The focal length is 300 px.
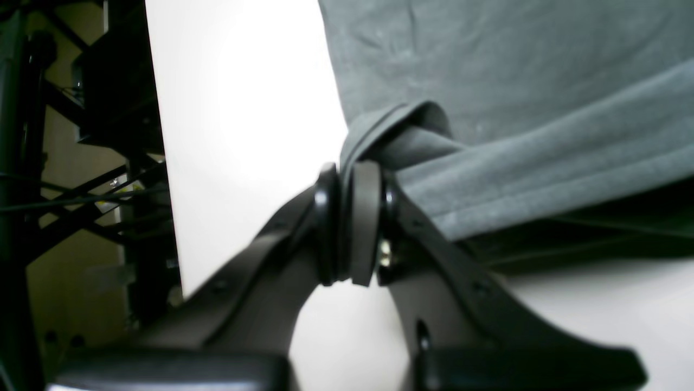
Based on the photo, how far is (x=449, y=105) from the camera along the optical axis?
0.189 metres

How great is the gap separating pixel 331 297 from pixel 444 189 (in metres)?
0.133

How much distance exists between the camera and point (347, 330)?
0.221 meters

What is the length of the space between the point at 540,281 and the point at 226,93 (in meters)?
0.289

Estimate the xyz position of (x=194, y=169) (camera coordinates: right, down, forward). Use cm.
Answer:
(-15.9, -2.9, 29.4)

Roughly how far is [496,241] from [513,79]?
0.097m

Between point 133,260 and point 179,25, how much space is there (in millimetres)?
837

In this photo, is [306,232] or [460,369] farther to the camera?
[306,232]

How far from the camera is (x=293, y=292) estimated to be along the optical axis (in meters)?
0.086

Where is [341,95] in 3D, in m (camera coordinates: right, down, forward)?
(-0.009, -0.076, 0.219)

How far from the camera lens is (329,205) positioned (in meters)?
0.092

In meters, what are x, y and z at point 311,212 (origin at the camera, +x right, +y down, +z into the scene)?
(-0.013, 0.004, 0.094)

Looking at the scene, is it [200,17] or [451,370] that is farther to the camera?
[200,17]

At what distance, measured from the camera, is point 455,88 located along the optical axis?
0.187 metres

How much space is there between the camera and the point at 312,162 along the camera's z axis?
0.757ft

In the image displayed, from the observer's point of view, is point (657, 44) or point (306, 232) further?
point (657, 44)

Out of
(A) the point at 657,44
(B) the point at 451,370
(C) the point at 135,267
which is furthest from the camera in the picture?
(C) the point at 135,267

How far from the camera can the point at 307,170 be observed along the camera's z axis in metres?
0.233

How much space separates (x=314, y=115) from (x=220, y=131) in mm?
105

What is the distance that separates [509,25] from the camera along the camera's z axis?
0.577 feet

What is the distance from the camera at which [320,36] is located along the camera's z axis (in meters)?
0.227

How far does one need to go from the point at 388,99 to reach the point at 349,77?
0.115 feet

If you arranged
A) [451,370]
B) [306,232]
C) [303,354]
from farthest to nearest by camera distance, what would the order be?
[303,354] > [306,232] > [451,370]
